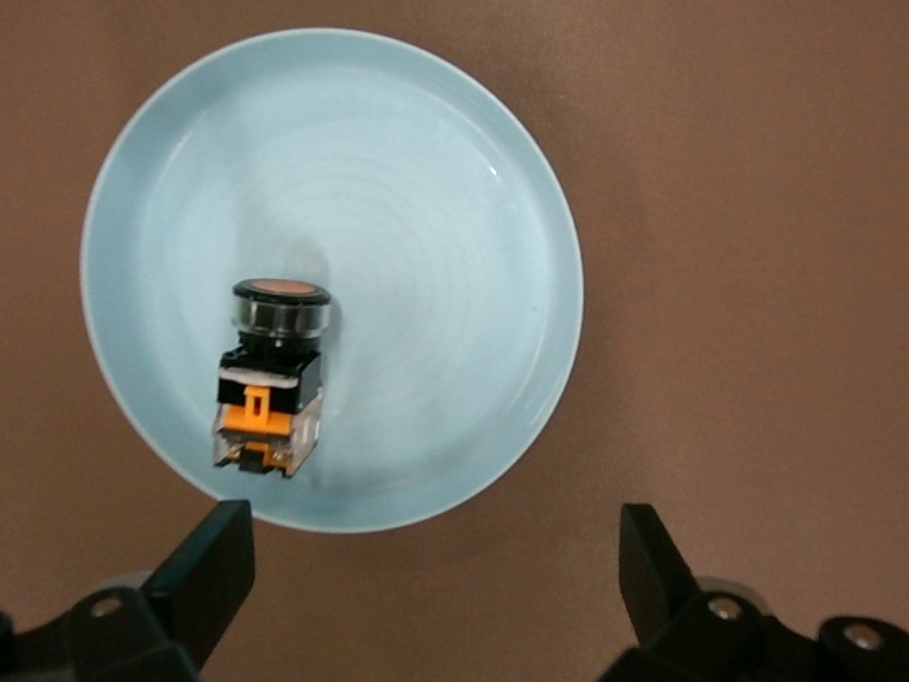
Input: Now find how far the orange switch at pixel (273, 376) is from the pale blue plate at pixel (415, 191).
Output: 8.5 cm
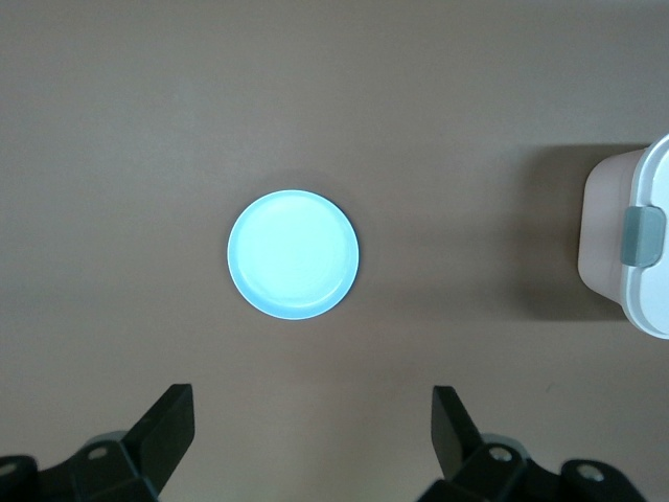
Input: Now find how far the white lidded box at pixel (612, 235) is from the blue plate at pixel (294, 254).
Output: 41.1 cm
